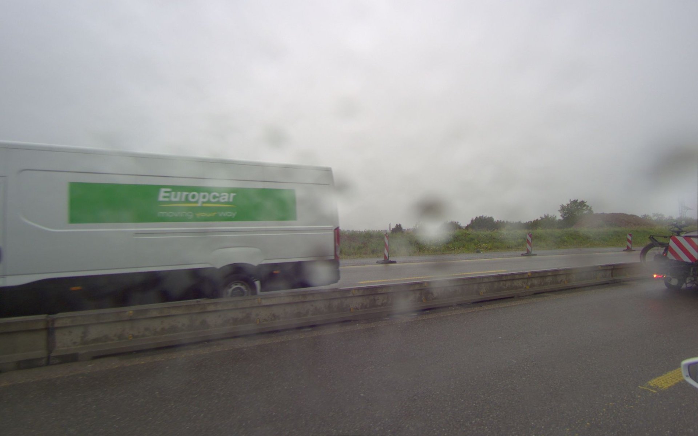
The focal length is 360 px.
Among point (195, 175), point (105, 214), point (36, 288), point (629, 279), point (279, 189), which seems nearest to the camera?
point (36, 288)

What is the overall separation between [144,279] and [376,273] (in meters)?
4.03

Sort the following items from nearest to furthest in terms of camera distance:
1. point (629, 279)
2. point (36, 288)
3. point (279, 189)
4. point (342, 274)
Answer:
point (36, 288), point (279, 189), point (342, 274), point (629, 279)

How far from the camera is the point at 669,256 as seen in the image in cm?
736

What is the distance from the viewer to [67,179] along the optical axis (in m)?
4.85

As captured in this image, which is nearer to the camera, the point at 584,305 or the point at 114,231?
the point at 114,231

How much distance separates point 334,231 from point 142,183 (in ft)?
10.7

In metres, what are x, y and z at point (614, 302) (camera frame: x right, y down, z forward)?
(5.70, 1.70, 7.75)

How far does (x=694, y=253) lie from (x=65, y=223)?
1096 cm

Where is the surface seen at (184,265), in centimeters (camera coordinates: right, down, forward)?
(-260, 66, 554)

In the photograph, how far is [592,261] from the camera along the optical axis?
8156 mm

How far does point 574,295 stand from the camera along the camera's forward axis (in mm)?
8171

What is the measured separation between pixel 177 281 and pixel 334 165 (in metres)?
3.36

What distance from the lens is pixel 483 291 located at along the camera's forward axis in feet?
23.9

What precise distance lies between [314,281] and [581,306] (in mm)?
6134

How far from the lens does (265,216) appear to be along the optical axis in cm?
625

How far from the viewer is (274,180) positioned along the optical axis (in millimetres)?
6405

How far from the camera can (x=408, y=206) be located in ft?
24.3

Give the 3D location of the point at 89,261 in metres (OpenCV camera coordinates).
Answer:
(-3.62, 0.54, 4.95)

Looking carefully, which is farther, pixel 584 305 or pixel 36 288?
pixel 584 305

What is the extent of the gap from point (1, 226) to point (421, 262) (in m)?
12.1

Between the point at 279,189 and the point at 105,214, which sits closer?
the point at 105,214

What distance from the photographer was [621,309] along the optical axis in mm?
7722
